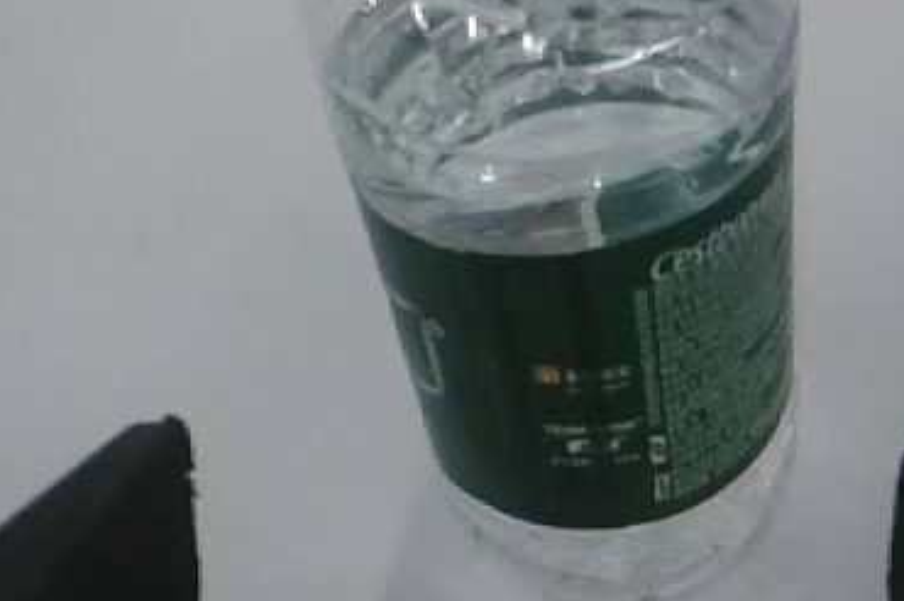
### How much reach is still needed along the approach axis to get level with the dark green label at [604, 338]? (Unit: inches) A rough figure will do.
Roughly 1 inch.

